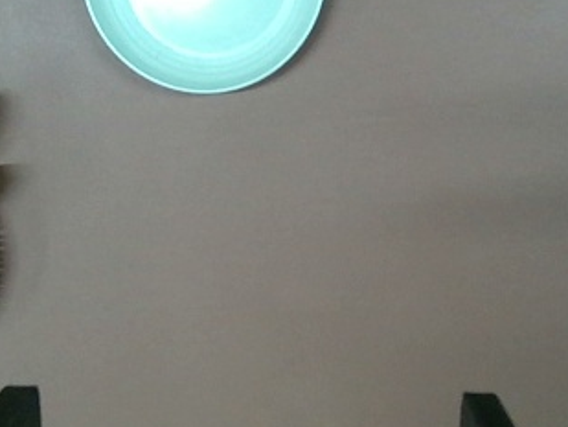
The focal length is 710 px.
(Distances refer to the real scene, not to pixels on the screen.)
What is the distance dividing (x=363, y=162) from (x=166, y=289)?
0.694ft

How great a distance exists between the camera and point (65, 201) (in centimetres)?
63.8

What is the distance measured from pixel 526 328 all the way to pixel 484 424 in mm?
553

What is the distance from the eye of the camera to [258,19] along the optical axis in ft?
1.921

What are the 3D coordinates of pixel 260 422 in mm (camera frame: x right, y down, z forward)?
(-22, 195, 684)

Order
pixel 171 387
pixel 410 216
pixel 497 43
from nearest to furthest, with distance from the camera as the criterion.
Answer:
pixel 497 43 < pixel 410 216 < pixel 171 387

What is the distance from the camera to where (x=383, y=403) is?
2.217 ft

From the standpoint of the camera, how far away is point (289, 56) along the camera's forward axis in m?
0.578

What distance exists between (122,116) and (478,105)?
0.308 metres

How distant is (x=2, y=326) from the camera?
670mm

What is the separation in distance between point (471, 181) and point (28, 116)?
391mm

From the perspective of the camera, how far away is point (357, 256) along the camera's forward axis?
64.2 cm

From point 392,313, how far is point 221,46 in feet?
0.925

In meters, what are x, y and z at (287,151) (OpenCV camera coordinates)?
(0.003, -0.054, 0.620)

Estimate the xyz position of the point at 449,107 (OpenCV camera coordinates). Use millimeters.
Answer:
(142, -91, 606)

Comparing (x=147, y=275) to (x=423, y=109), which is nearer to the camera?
(x=423, y=109)

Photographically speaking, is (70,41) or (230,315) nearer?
(70,41)

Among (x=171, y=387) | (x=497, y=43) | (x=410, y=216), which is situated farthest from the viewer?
(x=171, y=387)

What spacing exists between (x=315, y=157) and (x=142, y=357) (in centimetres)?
24.7

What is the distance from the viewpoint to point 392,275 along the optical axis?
64.5cm

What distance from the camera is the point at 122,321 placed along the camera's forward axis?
0.664m

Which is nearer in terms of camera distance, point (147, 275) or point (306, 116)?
point (306, 116)

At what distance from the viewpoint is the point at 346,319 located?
65.6cm
